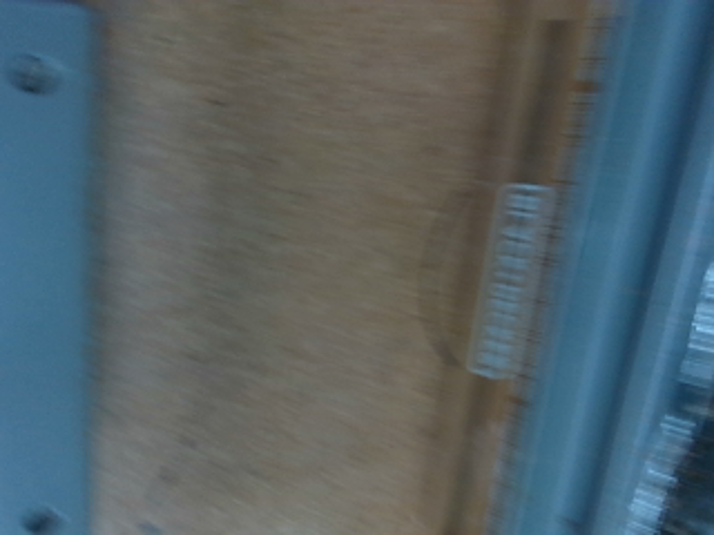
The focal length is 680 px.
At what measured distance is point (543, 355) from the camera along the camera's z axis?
8.71 inches

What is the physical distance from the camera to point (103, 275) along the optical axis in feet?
0.688

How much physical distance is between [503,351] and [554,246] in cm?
3.7

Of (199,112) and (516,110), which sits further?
(516,110)

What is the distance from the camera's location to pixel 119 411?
227mm

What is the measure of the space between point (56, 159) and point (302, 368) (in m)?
0.135

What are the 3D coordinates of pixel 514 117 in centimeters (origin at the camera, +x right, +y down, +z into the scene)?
(5.4, -5.5, 25.4)

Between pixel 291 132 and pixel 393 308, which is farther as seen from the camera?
pixel 393 308

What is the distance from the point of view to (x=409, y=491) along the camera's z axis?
29.8 centimetres

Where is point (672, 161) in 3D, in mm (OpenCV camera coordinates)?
(88, -30, 198)

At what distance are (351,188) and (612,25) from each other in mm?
97

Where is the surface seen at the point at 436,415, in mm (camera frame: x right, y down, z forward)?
(29, 64, 290)

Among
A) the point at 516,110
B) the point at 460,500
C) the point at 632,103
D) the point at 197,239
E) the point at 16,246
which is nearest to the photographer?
the point at 16,246

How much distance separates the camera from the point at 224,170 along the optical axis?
21.6 cm

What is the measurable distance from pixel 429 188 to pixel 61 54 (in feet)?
0.478

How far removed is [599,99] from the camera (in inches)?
7.63

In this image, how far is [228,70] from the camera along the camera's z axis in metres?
0.207

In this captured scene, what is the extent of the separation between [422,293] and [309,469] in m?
0.083

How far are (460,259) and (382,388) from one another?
60mm

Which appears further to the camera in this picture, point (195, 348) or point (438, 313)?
point (438, 313)

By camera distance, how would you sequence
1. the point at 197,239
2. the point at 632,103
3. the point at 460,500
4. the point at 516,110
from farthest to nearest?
the point at 460,500 > the point at 516,110 > the point at 197,239 > the point at 632,103

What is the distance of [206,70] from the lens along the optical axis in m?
0.204

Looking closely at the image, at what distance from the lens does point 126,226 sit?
20.8 centimetres
